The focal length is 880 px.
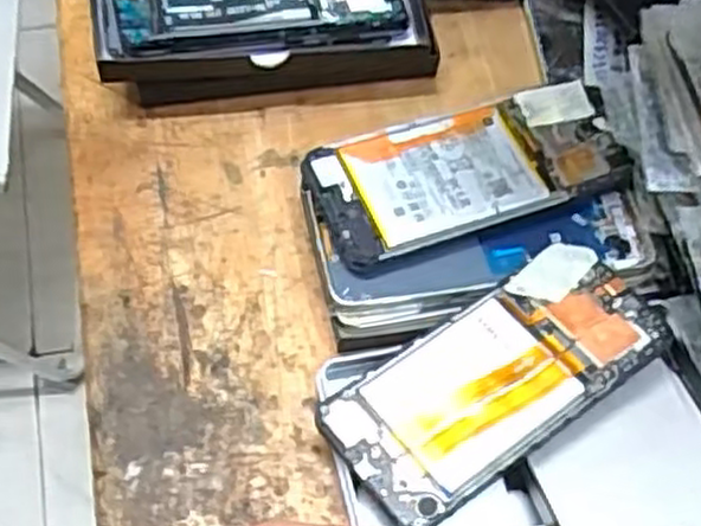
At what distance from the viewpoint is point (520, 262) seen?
441mm

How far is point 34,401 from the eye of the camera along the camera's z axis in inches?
43.93

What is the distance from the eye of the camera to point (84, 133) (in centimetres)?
47.9

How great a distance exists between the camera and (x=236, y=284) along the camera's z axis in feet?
1.446

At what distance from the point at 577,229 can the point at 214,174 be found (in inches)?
7.53

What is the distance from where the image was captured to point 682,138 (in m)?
0.418

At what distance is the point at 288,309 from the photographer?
0.436m

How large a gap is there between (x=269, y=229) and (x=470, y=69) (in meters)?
0.161

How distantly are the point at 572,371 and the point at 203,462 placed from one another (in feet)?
0.565

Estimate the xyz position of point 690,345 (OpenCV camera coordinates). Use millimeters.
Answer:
(161, 40, 417)

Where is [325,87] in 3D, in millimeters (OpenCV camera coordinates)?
(-15, -95, 503)

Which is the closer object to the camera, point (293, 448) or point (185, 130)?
point (293, 448)

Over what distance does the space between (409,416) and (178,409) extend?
108 millimetres

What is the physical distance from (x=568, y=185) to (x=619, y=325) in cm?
8.6

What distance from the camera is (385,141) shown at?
0.463m

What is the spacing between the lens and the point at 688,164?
16.32 inches

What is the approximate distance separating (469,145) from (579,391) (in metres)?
0.145

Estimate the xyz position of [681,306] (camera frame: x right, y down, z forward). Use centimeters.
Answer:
(16.1, 2.3, 43.1)

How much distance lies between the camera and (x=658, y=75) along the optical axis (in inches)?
17.30
